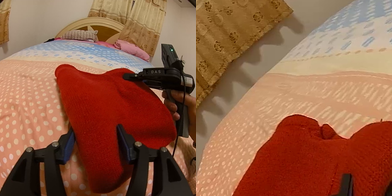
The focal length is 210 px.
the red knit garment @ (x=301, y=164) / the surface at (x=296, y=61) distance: 47.9 cm.
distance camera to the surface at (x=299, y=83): 47.6 cm.
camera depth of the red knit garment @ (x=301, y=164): 19.6 cm.
